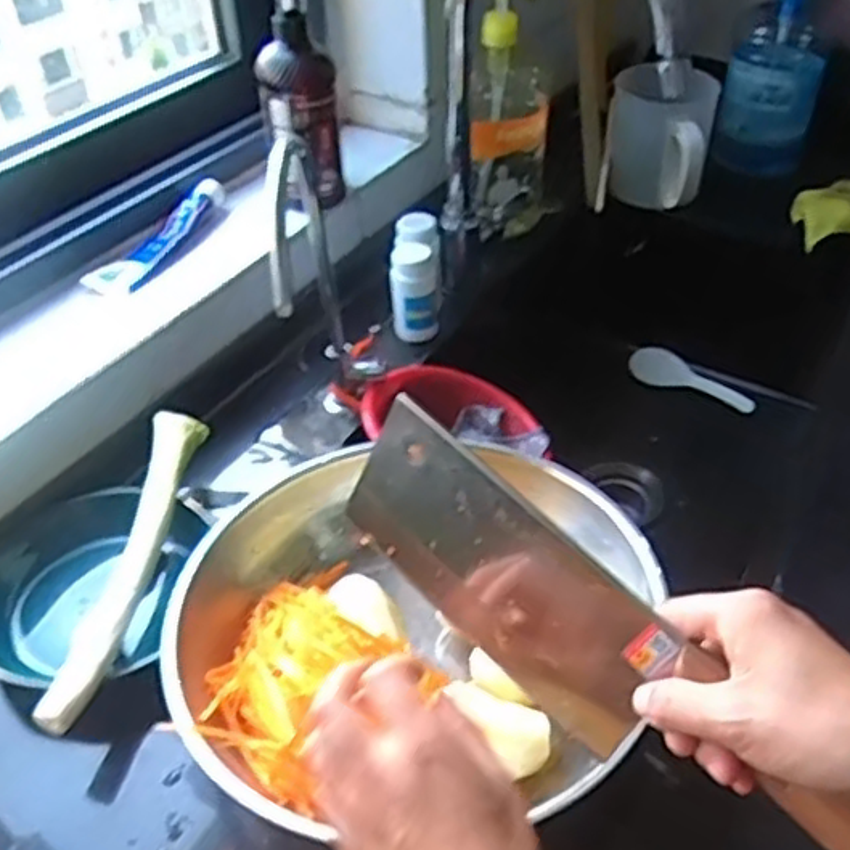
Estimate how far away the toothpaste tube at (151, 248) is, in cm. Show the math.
Endpoints: (95, 293), (224, 189)
True size ≈ 15.3 cm
Apparent size = √((224 - 95)² + (293 - 189)²) = 166 px
Focal length ≈ 910 px
Distance = focal length × true size / apparent size = 910 × 15.3 / 166 = 83.9 cm
